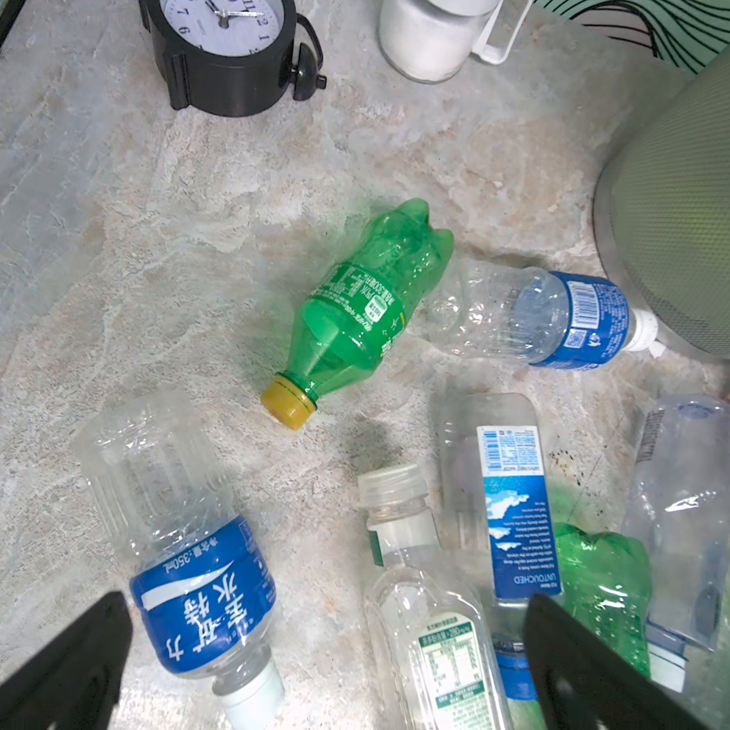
the blue-labelled bottle seen at (202,584) lateral side relative to the gripper:
left
the green-and-white label seen at (450,647) lateral side relative to the gripper:
right
the green plastic bottle seen at (604,564) lateral side relative to the gripper:
right
the black clock seen at (222,44) lateral side relative to the gripper:
left
Image-frame vertical shift to point the fingers at the green-and-white label seen at (450,647):
down
the black clock seen at (222,44) forward offset from the fingertips along the gripper's pointing direction (centimeters):
29
